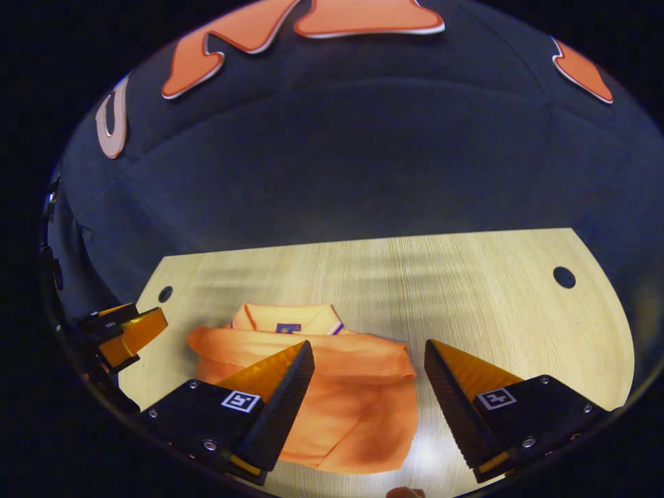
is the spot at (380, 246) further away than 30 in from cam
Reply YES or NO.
NO
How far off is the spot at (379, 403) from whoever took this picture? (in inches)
Roughly 7.6 in
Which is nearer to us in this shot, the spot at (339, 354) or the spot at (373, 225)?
The spot at (339, 354)
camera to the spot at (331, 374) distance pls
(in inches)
Roughly 9.1 in
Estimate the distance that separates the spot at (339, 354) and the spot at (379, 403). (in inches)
Roughly 3.5 in
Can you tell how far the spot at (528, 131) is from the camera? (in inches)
Roughly 6.3 in
